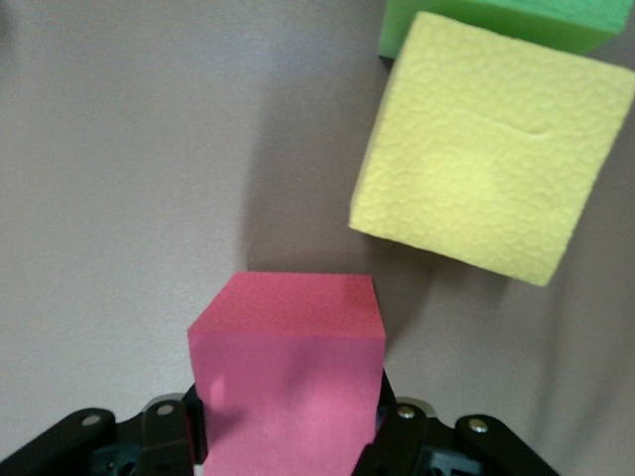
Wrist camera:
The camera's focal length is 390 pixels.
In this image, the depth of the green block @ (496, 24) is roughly 10.3 centimeters.
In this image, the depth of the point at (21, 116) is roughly 16.6 centimeters.
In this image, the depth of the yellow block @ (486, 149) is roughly 10.5 centimeters.
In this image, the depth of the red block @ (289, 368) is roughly 11.4 centimeters.
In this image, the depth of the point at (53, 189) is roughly 17.3 centimeters.
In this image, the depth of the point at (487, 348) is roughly 18.0 centimeters.
